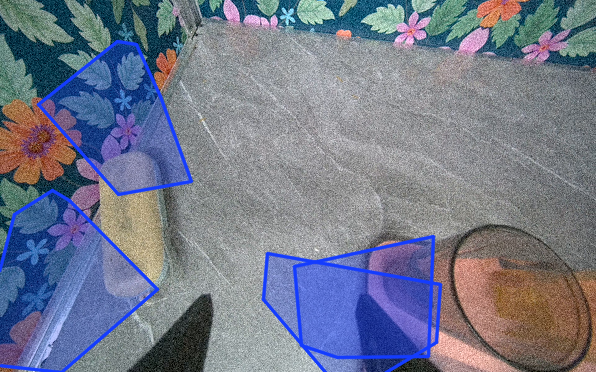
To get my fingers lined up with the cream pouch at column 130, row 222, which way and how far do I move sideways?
left: 18.8 cm
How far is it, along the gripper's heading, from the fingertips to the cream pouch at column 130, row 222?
15.3 cm
